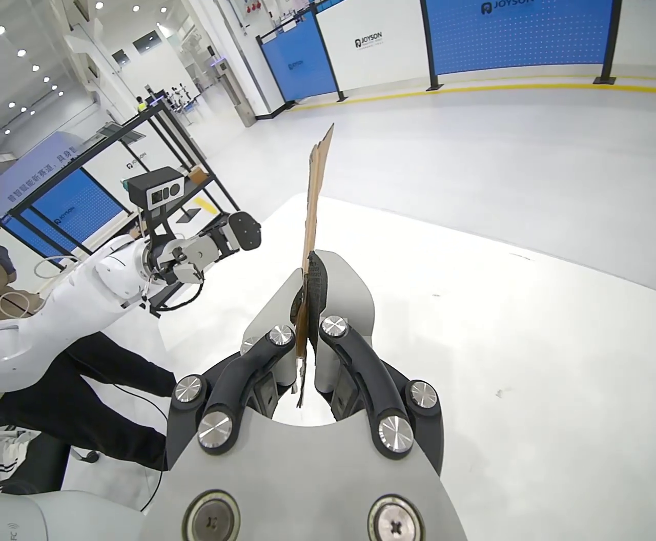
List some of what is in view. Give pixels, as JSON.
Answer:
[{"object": "carton", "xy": [314, 205]}]

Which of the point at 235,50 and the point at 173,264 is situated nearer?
the point at 173,264

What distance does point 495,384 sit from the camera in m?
0.301

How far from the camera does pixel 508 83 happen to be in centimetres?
202.0

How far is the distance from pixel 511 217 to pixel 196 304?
1497mm

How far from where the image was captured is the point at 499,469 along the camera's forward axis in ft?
0.825

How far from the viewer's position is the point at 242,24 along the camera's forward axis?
3261 mm

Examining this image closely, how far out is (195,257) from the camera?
1.087 ft

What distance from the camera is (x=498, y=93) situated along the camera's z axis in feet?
6.530

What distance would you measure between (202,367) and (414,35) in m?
3.388

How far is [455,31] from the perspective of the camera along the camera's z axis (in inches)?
81.13

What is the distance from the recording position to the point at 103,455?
1280 millimetres

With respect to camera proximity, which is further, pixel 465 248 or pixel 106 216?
pixel 106 216

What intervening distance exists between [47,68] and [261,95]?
3.886m

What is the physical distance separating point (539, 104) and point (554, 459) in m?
2.534

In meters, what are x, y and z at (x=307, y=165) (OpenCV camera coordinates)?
(-0.060, -1.041, 2.487)

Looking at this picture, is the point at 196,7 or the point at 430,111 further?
the point at 196,7

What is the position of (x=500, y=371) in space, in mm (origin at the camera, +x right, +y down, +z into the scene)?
(245, 132, 307)
